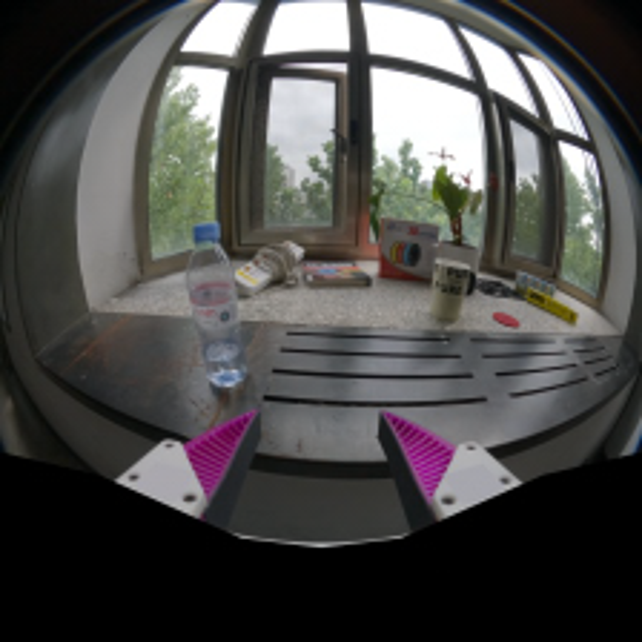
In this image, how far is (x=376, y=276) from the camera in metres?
0.867

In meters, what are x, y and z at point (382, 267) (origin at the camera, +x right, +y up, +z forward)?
(0.213, 0.181, 0.843)

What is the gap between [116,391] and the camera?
27.5 cm

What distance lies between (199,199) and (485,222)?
55.89 inches

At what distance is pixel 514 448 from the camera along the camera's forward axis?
0.723 feet

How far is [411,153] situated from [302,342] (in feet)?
3.465

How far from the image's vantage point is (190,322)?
50.0cm

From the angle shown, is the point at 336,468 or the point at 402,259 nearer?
the point at 336,468

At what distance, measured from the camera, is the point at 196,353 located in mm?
394

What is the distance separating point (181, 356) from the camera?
0.383m

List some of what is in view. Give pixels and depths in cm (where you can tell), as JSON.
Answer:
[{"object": "water bottle", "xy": [216, 305]}, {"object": "counter", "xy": [402, 368], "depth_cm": 37.4}]

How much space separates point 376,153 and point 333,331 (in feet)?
3.082

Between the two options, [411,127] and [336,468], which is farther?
[411,127]

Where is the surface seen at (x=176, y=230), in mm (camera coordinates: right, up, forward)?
(-638, 393, 916)

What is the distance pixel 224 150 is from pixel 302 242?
0.601m

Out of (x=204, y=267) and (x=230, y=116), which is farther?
(x=230, y=116)

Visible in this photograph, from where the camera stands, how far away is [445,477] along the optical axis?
0.247 ft

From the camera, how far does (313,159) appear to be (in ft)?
3.128
